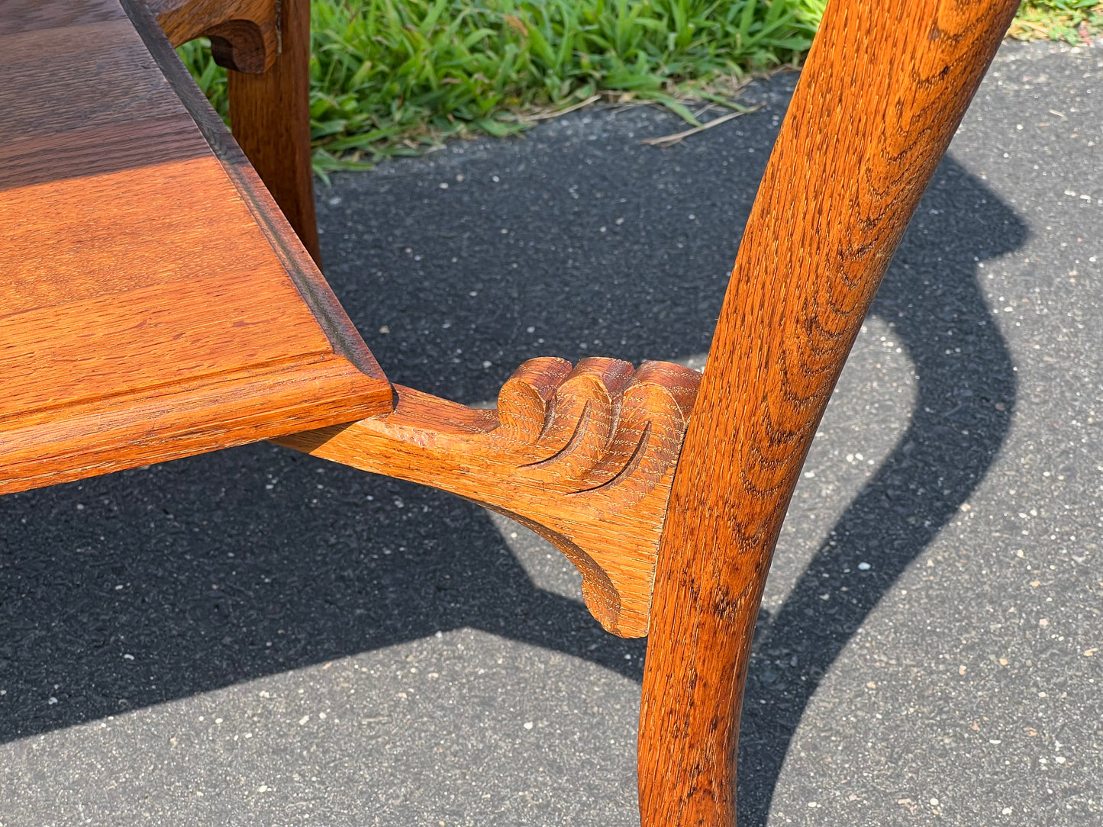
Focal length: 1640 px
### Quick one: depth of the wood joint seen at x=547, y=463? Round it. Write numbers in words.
Fifty-seven centimetres

